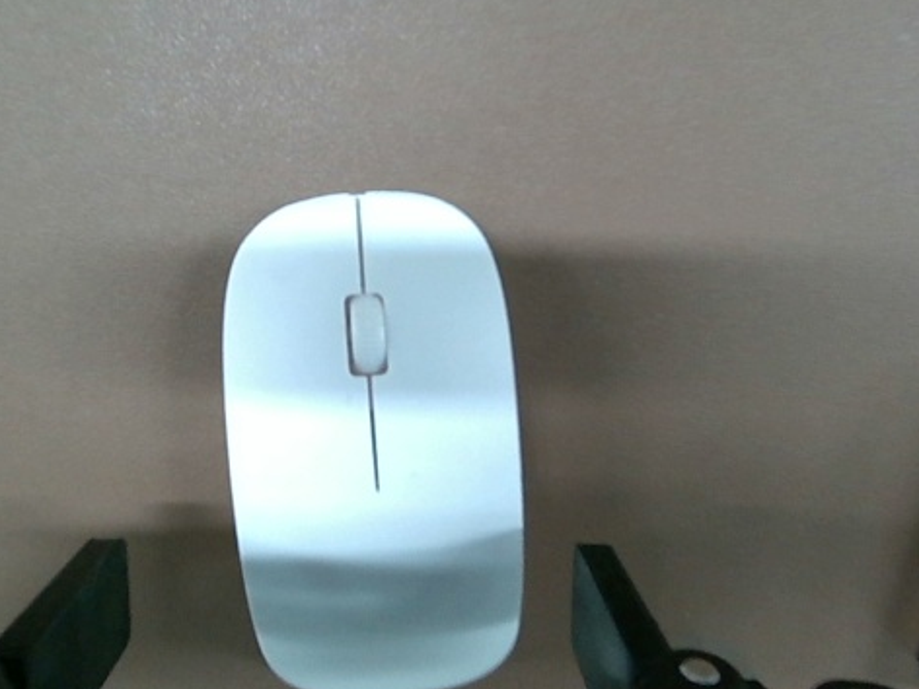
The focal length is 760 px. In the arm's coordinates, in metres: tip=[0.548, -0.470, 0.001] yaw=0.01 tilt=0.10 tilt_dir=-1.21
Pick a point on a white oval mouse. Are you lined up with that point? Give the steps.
White oval mouse: at (374, 483)
Spot straight below the gripper: (352, 560)
Offset right in the image: about 0.005 m
Offset up in the image: about 0.022 m
Image right, in the arm's axes = (cos(yaw), sin(yaw)) = (cos(0.01), sin(0.01)) = (1.000, 0.010)
Image up, in the arm's axes = (-sin(yaw), cos(yaw)) = (-0.010, 1.000)
Move = offset right * image right + offset up * image up = 0.005 * (1.000, 0.010) + 0.022 * (-0.010, 1.000) = (0.005, 0.022) m
Goal = tip + move = (0.548, -0.470) + (0.005, 0.022) = (0.553, -0.448) m
Length of the move = sqrt(0.005^2 + 0.022^2) = 0.023 m
Lined up (within 0.02 m)? 0.023 >= 0.02, so no
